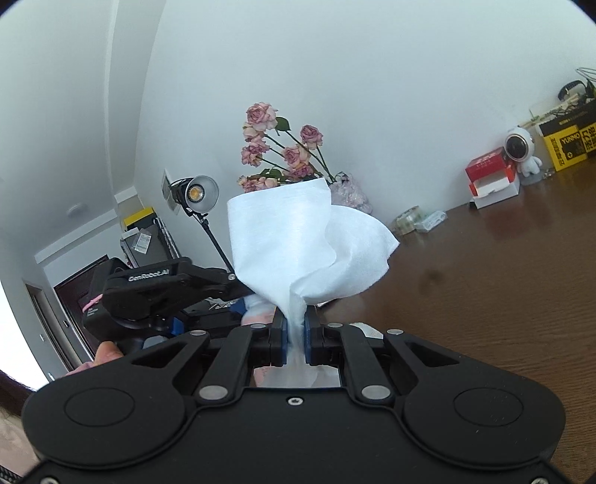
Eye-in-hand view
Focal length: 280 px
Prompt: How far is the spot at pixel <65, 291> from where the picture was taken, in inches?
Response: 121.5 in.

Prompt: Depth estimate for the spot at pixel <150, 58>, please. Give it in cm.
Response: 138.1 cm.

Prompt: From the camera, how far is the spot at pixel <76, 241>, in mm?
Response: 3187 mm.

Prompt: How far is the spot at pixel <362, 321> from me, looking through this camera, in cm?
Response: 41.3 cm.

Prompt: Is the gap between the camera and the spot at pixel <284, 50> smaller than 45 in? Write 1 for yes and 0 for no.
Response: 1

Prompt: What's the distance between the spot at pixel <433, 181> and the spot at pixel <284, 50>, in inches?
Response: 25.6 in.

